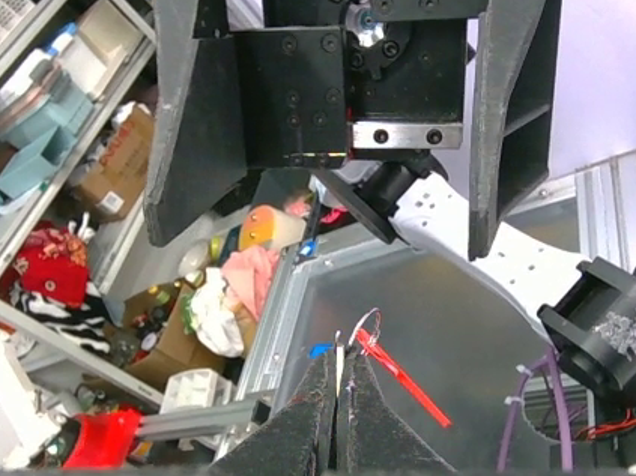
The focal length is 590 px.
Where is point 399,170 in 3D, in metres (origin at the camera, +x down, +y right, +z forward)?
(-0.065, 0.080, 0.579)

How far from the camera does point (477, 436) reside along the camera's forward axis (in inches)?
21.84

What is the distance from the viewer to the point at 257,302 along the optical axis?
2.005 m

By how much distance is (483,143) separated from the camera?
0.147 m

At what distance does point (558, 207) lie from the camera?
0.680 meters

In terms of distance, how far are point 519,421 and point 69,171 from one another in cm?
184.2

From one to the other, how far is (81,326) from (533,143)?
6.221 feet

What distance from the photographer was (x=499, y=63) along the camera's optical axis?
154mm

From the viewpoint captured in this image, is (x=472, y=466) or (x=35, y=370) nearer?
(x=472, y=466)

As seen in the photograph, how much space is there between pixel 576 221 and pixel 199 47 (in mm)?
572

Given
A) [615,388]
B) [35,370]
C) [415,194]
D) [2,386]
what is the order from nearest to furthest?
[615,388]
[415,194]
[2,386]
[35,370]

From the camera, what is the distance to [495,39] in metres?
0.156

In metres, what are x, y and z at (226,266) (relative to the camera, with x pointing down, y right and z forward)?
(0.102, -0.314, 2.076)

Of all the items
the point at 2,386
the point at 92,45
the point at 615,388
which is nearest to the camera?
the point at 615,388

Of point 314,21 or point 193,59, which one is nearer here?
point 193,59

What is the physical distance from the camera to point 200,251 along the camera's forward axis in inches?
103.41

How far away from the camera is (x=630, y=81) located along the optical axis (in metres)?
0.593

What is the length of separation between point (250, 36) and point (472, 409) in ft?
1.558

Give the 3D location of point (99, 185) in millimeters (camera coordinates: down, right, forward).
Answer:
(-176, -745, 2114)

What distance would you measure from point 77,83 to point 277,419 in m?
2.309

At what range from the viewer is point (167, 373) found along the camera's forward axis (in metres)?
2.041

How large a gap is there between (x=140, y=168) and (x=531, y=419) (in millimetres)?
1978

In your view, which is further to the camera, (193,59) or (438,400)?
(438,400)
